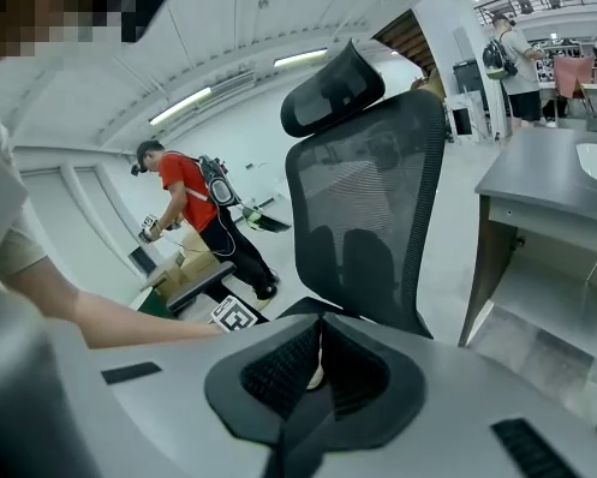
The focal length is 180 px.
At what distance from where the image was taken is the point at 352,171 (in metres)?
0.41

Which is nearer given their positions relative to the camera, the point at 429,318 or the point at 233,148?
the point at 429,318

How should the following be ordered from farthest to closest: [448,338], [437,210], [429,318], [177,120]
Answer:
[177,120], [437,210], [429,318], [448,338]

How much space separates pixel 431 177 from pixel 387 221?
0.432ft

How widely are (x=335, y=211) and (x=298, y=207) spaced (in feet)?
0.60

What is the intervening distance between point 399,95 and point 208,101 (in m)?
4.21

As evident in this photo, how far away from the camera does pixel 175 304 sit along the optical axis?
0.49 m

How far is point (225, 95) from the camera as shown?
305.0 cm

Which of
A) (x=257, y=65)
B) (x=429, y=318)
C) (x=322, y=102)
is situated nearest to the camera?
(x=322, y=102)

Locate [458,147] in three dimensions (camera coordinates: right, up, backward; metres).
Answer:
(2.531, 1.468, -2.025)

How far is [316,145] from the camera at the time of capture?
1.647ft

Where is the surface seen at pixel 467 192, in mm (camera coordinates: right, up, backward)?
(1602, 425, -1253)

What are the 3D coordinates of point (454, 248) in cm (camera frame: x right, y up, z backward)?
(105.1, -7.9, -96.7)

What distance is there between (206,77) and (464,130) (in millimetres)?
4314

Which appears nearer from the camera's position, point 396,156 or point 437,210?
point 396,156

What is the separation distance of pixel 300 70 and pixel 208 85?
2.22 metres

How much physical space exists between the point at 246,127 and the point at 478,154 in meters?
4.57

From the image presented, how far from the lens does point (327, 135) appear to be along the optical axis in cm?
45.7

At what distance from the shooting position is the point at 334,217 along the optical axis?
494 mm

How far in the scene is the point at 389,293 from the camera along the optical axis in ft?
1.23

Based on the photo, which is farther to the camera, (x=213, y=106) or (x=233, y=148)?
(x=233, y=148)

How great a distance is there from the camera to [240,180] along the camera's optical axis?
14.078 ft

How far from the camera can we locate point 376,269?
400mm
